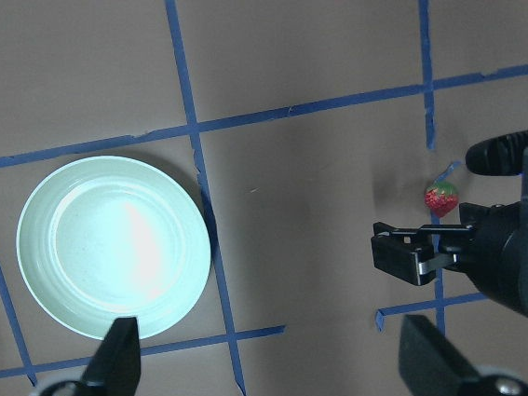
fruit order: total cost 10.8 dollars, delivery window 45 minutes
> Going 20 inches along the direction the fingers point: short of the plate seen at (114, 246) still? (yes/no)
no
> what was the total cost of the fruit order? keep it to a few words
10.8 dollars
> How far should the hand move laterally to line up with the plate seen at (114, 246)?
5.9 inches to the left
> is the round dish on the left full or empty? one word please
empty
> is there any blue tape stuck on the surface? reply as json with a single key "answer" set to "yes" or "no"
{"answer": "yes"}
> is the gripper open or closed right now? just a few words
it looks open
